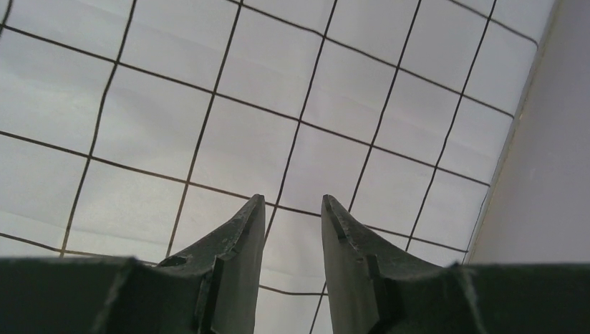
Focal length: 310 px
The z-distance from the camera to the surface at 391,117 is 313 millimeters.
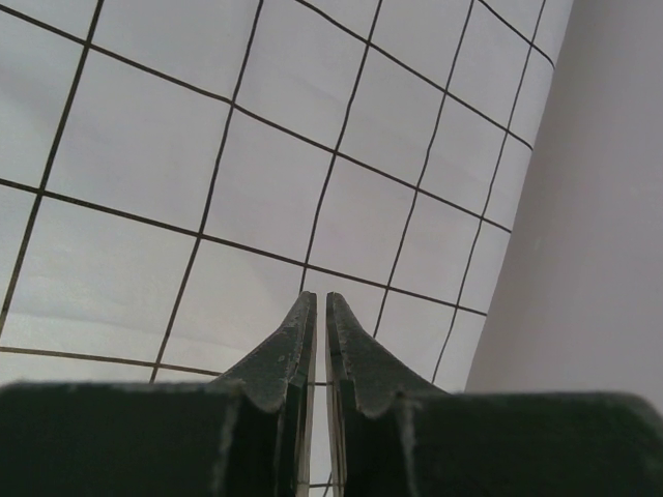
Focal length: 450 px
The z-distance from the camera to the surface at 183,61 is 249 millimeters.
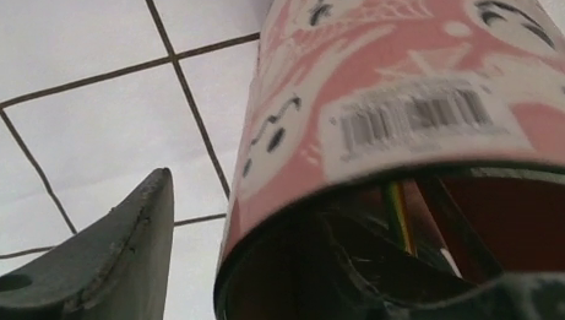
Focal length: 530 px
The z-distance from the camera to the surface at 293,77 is 113 millimeters.
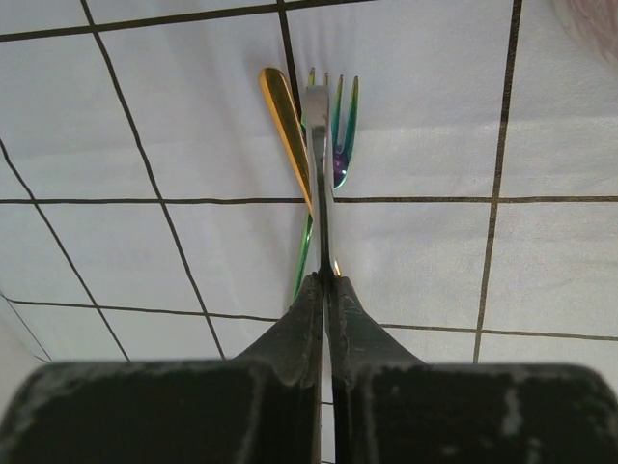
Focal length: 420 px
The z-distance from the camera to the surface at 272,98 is 169 millimeters.
